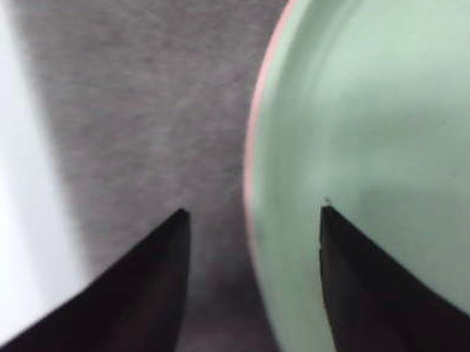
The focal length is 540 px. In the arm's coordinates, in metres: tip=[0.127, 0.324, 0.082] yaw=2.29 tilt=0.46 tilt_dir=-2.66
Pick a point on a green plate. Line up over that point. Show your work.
Green plate: pixel (460, 111)
Where the gripper would land: (233, 196)
Offset right in the picture ~ 0.071 m
Offset up in the picture ~ 0.030 m
Picture right, in the arm's axes = (cos(yaw), sin(yaw)) = (cos(2.29), sin(2.29)) = (-0.659, 0.752)
Picture up, in the arm's axes = (-sin(yaw), cos(yaw)) = (-0.752, -0.659)
Move = offset right * picture right + offset up * picture up = 0.071 * (-0.659, 0.752) + 0.030 * (-0.752, -0.659) = (-0.069, 0.034) m
New position = tip + move = (0.127, 0.324) + (-0.069, 0.034) = (0.058, 0.358) m
Length of the move = sqrt((-0.069)**2 + 0.034**2) = 0.077 m
Lined up already (within 0.02 m)? 0.077 >= 0.02, so no
